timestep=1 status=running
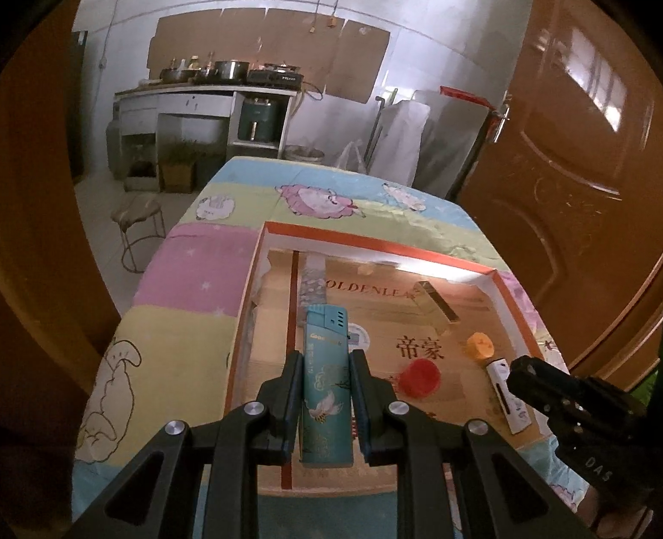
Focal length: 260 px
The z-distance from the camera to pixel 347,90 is 160.8 cm.
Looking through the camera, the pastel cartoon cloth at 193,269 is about 22.1 cm away.
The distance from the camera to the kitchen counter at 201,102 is 114.9 cm.
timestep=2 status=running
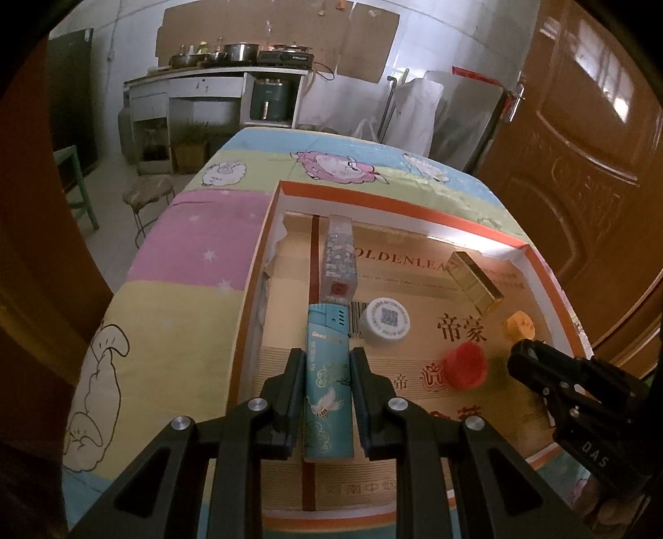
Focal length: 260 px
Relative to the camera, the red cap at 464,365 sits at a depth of 13.8 cm.
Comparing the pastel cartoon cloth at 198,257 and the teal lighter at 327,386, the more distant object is the pastel cartoon cloth.
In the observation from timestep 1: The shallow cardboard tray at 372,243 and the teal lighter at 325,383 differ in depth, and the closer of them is the teal lighter.
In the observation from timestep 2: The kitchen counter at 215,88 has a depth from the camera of 99.1 cm.
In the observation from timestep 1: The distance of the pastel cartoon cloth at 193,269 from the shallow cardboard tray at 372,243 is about 18.3 cm.
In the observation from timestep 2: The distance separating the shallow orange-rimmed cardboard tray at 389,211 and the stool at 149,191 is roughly 109.3 cm.
